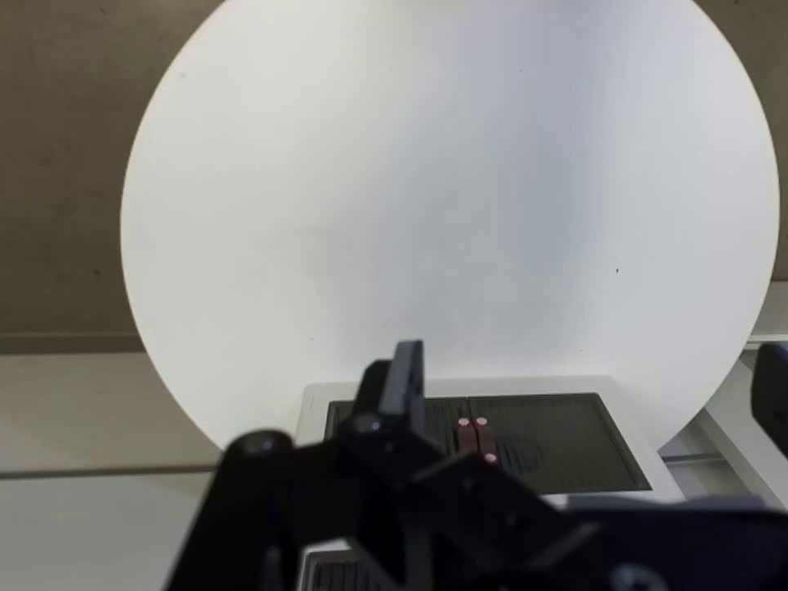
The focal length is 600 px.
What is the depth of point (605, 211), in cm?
83.8
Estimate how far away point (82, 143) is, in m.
1.401
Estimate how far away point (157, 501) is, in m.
1.032
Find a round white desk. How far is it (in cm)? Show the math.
Location: (455, 189)
Edges: (123, 188), (774, 257)
Span in pixels = sqrt((774 - 123)^2 + (257 - 188)^2) = 655 px
Real span: about 91.1 cm
Distance from the camera = focal length * real span / span in pixels = 600 * 91.1 / 655 = 83.5 cm
